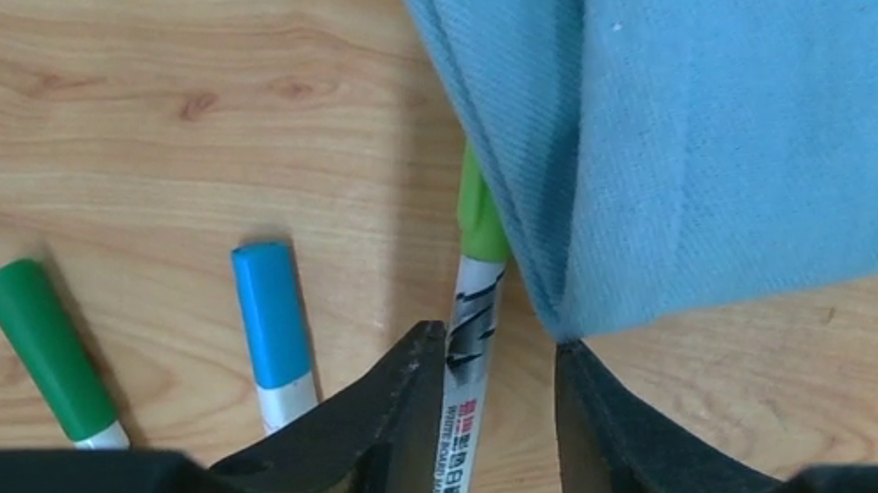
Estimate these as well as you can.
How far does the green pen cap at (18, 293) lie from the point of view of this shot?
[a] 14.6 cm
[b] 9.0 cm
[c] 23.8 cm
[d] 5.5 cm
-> a
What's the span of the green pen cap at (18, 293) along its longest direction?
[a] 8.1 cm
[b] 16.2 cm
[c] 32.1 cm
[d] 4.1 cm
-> d
